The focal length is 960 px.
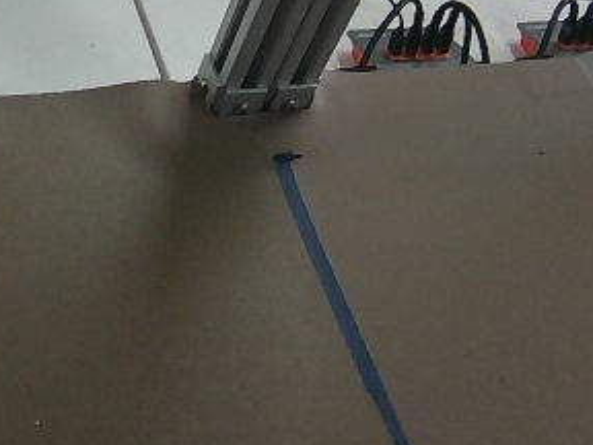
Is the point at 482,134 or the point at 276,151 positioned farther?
the point at 482,134

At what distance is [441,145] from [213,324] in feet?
0.684

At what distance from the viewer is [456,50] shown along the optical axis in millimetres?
781

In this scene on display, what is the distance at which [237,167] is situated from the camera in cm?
54.5

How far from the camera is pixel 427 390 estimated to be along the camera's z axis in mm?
510

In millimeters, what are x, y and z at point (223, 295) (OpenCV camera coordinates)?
(-38, 37, 497)

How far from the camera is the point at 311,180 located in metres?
0.560

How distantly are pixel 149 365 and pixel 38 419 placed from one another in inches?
2.32

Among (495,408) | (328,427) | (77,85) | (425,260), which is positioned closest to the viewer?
(328,427)

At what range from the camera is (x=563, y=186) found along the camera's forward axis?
0.628 meters

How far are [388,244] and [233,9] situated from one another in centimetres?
15.9

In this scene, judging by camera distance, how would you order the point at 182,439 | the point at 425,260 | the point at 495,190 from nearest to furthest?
the point at 182,439 → the point at 425,260 → the point at 495,190

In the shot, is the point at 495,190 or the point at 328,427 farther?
the point at 495,190

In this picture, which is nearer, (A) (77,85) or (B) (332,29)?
(B) (332,29)

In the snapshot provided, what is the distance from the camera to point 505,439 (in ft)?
1.674

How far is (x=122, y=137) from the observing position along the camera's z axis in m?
0.528

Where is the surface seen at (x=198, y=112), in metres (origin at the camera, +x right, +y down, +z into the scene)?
(-0.057, -0.064, 0.555)

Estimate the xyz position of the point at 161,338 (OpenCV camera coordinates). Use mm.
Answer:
(-66, 57, 472)

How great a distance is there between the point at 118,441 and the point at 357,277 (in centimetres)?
16.4

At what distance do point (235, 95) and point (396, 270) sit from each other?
133mm

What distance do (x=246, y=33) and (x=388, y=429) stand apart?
0.213m

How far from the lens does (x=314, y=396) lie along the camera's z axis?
48.4cm

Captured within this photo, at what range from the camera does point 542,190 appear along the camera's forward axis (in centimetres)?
61.9
